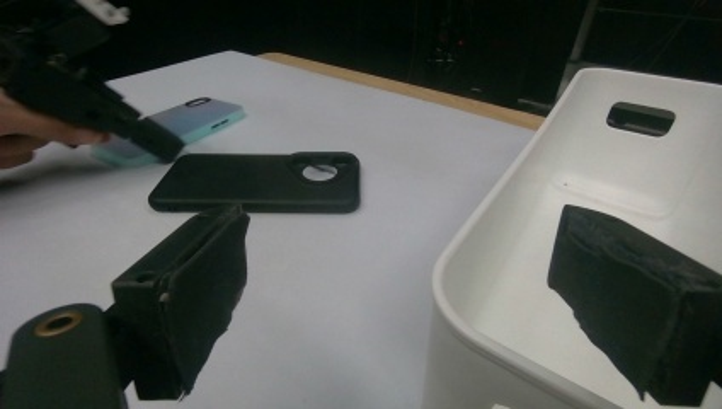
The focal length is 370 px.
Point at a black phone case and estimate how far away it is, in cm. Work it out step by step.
Pixel: (259, 183)
Opposite edges: (160, 182), (358, 182)
Apparent size = 358 - 160 = 198 px
Actual size ~ 16.0 cm
Depth = focal length * actual size / apparent size = 370 * 16.0 / 198 = 29.9 cm
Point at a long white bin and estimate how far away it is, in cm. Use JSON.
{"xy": [515, 358], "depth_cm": 8.7}
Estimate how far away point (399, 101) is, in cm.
47.3
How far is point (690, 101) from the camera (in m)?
0.251
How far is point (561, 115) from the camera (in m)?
0.226
